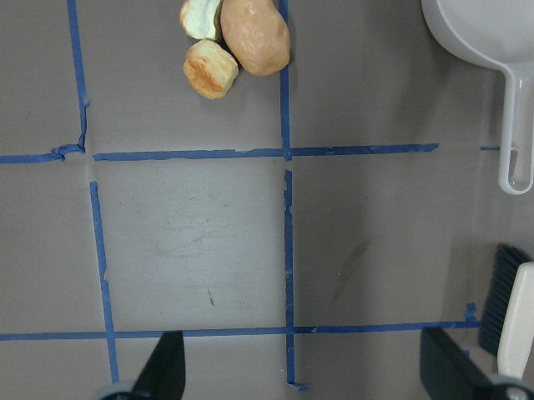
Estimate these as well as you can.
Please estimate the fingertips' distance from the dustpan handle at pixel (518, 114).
Roughly 37.1 cm
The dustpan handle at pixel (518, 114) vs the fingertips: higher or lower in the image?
Higher
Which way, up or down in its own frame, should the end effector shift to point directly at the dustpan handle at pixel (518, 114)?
Up
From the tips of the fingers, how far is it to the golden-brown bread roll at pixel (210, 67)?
Roughly 32.2 cm
